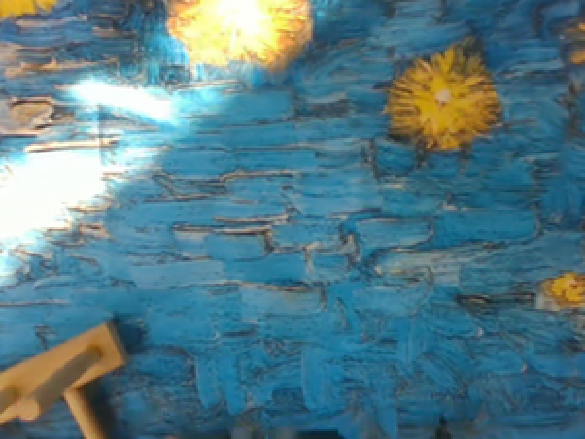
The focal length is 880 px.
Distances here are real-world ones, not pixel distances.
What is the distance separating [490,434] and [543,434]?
0.082 ft

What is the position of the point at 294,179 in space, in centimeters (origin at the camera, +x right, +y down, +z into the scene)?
(0.1, -1.9, 41.5)

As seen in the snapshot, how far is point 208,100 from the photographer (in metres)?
0.412

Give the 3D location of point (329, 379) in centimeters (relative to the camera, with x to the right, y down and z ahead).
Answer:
(1.8, 7.7, 42.3)

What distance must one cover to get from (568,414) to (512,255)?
8.1 cm

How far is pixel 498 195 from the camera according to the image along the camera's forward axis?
0.414 metres

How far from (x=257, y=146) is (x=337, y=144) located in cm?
3.8

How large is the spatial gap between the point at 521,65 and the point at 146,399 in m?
0.238

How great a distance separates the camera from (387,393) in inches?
16.68

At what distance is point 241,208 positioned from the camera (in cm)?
41.6

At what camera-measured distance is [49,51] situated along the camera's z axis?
40.9 cm

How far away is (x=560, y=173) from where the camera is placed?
413mm

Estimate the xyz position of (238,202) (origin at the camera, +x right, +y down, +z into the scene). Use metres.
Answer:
(-0.026, -0.008, 0.416)

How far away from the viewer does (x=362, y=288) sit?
0.419 metres

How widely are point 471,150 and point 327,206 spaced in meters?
0.072

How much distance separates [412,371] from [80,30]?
8.89 inches

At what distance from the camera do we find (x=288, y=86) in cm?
41.1

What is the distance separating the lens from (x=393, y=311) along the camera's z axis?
42.0 centimetres
